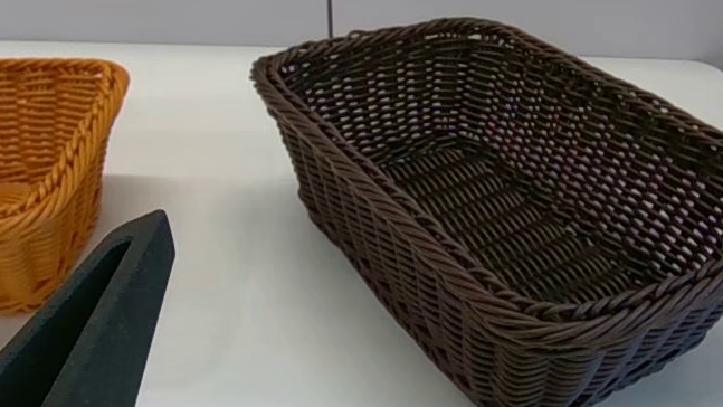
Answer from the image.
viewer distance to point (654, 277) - 39.9 cm
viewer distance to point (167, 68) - 65.8 cm
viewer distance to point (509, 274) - 40.6 cm
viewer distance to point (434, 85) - 51.3 cm
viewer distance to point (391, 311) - 39.0 cm
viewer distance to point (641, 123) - 40.8 cm
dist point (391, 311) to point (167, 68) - 37.3 cm
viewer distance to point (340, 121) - 48.4 cm
